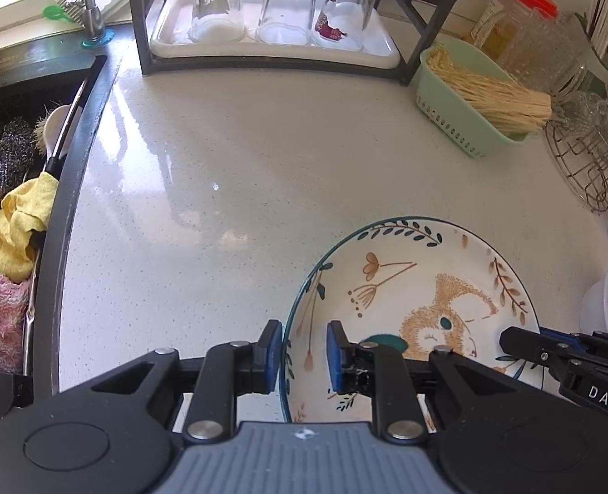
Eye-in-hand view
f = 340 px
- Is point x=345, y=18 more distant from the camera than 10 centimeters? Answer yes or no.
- yes
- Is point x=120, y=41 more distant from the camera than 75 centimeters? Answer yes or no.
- no
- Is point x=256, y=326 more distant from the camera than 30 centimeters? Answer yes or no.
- no
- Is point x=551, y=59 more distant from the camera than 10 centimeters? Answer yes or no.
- yes
